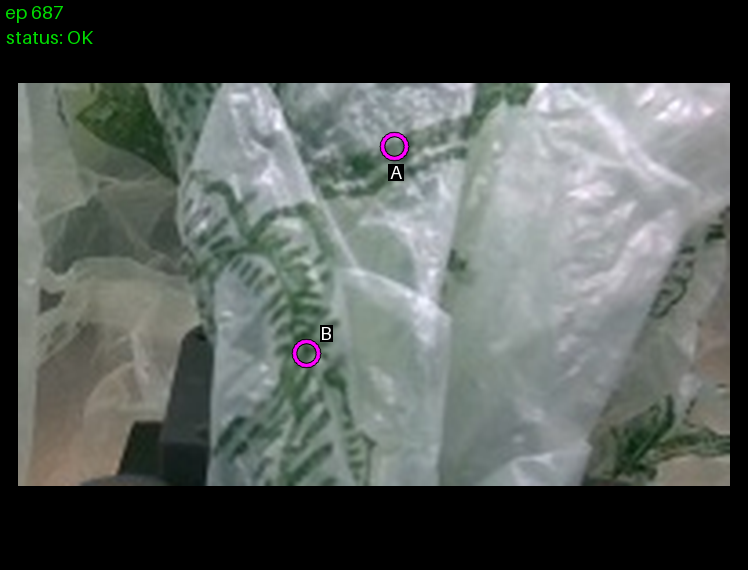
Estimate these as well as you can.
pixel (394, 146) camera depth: 7.8 cm
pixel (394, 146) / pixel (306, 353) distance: 2.3 cm
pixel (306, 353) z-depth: 6.9 cm
